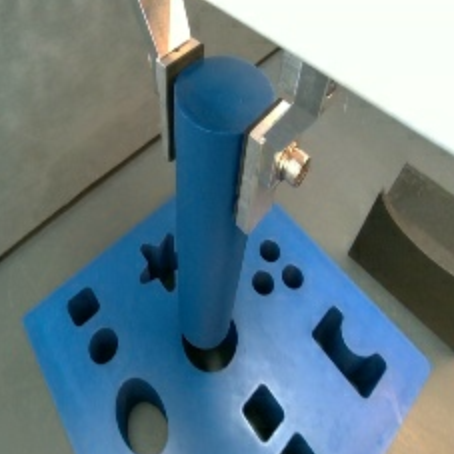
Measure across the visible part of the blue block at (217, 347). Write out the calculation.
Actual size: about 28.9 cm
Edge pixels: (33, 347), (413, 347)
Apparent size = 413 - 33 = 380 px
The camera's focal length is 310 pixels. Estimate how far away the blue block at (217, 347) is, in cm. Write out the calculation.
Distance from the camera = focal length * actual size / apparent size = 310 * 28.9 / 380 = 23.6 cm
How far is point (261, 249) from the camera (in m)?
0.286
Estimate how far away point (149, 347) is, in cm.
23.7
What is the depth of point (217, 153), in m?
0.118
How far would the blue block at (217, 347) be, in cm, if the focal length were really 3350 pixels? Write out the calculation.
Distance from the camera = focal length * actual size / apparent size = 3350 * 28.9 / 380 = 254.8 cm
